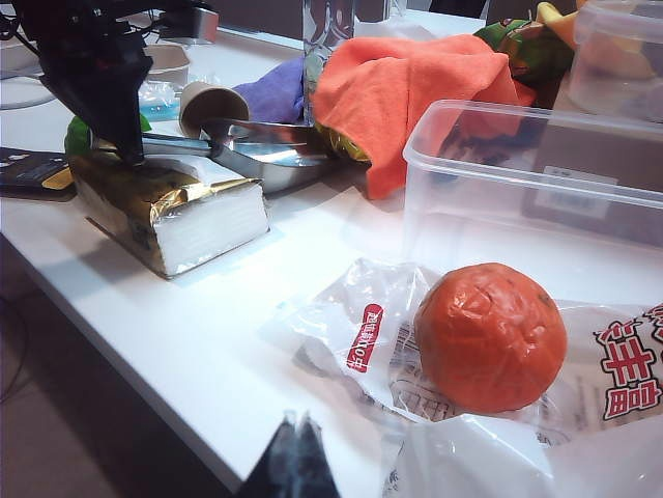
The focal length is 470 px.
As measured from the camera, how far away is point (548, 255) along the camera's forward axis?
1.074ft

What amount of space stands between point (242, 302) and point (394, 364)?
0.122 m

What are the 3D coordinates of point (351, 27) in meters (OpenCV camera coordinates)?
(0.015, -0.254, 0.545)

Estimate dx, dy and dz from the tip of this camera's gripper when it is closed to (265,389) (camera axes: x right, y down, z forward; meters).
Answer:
(-0.031, 0.034, 0.152)

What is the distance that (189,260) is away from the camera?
0.353 meters

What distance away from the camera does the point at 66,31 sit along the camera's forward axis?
0.310 meters

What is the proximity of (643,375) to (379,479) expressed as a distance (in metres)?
0.131

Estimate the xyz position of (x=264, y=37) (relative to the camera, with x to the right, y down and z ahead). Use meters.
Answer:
(-0.161, -0.460, 1.034)

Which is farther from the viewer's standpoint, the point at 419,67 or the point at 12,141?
the point at 12,141

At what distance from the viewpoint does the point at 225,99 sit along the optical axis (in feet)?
1.759

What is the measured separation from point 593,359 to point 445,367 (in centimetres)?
7.9

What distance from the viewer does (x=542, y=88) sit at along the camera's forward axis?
58.1 cm

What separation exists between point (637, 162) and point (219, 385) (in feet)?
1.204

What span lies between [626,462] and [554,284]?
6.43 inches

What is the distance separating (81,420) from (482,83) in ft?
3.374

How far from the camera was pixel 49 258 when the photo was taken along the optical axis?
368 mm

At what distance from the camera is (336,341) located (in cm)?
26.6

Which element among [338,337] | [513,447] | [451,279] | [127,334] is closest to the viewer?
[513,447]

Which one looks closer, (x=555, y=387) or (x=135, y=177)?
(x=555, y=387)

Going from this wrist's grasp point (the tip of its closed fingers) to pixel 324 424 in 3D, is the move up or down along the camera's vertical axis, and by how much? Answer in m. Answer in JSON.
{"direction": "down", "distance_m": 0.046}

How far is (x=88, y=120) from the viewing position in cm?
34.7

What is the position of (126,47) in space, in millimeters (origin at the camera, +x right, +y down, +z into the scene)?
(-147, -140, 330)

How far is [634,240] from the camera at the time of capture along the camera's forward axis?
0.966 ft

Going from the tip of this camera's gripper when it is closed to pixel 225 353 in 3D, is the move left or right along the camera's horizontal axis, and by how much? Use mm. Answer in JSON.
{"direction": "left", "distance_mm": 59}

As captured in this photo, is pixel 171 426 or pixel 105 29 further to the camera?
pixel 105 29

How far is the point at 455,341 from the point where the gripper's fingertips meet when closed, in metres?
0.125

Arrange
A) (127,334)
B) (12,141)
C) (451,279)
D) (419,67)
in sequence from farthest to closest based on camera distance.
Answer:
(12,141), (419,67), (127,334), (451,279)
